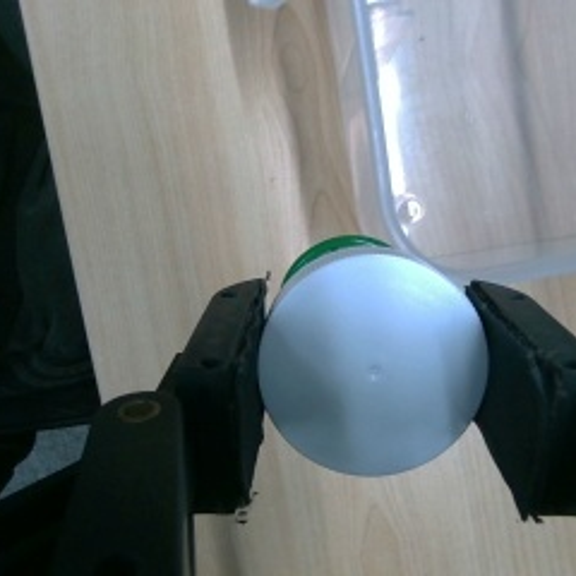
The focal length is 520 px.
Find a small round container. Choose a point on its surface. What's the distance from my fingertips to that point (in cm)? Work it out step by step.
Where the fingertips would meet: at (362, 318), depth ≈ 11.2 cm
Small round container: at (373, 356), depth ≈ 8.6 cm
Ahead = object depth − fingertip depth = 8.6 − 11.2 = -2.6 cm
Right of the fingertips ≈ 0.0 cm
Down from the fingertips ≈ 0.5 cm
Distance = √(ahead² + right² + down²) = √((-2.6)² + 0.0² + 0.5²) = 2.6 cm
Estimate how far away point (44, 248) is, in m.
0.339
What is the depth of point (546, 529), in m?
0.298
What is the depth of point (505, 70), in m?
0.278
